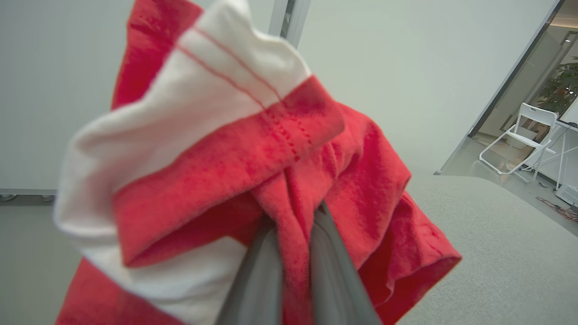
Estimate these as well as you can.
white folding chair position in the image ... (x=519, y=135)
the surface at (x=449, y=146) depth value ... 106.5 centimeters
the surface at (x=46, y=155) ↔ the surface at (x=446, y=86) distance ... 130.3 centimeters
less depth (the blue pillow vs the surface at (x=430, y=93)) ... no blue pillow visible
